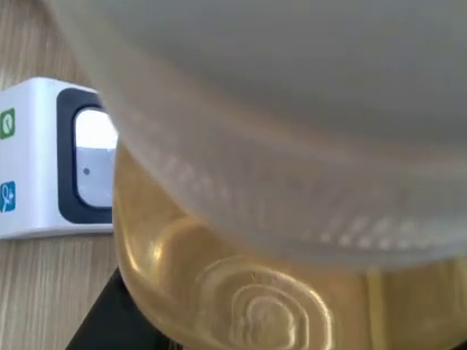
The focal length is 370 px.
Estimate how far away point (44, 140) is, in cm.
21.0
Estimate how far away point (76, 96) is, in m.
0.226
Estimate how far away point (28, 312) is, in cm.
23.8
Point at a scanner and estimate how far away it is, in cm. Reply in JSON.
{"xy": [48, 157], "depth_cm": 21.0}
